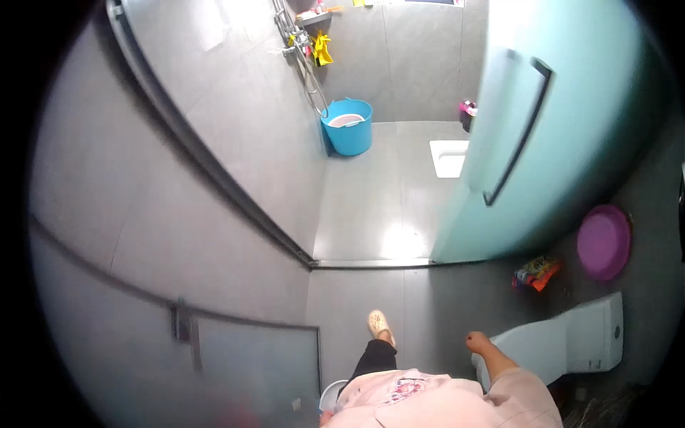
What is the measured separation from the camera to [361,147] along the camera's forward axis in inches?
69.20

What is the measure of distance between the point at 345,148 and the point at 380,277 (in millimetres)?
1040

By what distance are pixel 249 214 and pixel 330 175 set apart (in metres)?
1.015

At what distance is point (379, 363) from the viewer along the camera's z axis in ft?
2.095

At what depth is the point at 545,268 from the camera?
2.873 ft

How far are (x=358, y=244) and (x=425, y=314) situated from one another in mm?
602

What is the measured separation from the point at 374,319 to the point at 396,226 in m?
0.617

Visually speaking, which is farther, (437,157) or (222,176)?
(437,157)

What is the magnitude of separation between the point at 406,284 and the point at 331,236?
571 mm

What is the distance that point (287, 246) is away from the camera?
1.028m

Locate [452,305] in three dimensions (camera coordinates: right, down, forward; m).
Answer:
(0.511, 0.540, 1.129)

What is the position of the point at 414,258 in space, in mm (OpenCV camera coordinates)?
(305, 282, 1311)

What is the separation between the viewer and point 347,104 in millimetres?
1620

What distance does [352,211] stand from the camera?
149.2 centimetres

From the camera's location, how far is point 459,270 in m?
1.225

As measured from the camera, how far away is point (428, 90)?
167.1 cm

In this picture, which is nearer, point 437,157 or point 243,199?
point 243,199

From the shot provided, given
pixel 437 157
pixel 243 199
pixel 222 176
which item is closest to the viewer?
pixel 222 176

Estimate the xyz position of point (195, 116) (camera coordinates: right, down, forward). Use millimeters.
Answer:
(-506, -288, 464)

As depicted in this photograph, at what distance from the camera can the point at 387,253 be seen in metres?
1.338

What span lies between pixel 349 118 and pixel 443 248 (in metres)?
1.191

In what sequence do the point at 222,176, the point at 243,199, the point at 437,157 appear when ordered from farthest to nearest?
the point at 437,157
the point at 243,199
the point at 222,176
